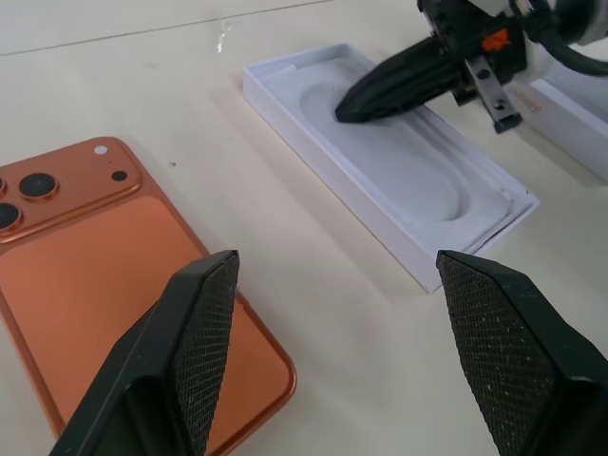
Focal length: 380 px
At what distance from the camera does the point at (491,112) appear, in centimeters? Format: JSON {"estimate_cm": 19.8}
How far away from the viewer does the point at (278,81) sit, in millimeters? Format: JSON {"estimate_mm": 247}
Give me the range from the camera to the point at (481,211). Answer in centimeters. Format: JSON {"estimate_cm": 21.6}
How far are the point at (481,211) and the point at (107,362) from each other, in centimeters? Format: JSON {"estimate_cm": 20.8}
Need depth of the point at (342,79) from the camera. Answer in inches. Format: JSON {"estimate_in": 10.4}
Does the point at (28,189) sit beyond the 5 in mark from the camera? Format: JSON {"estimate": true}
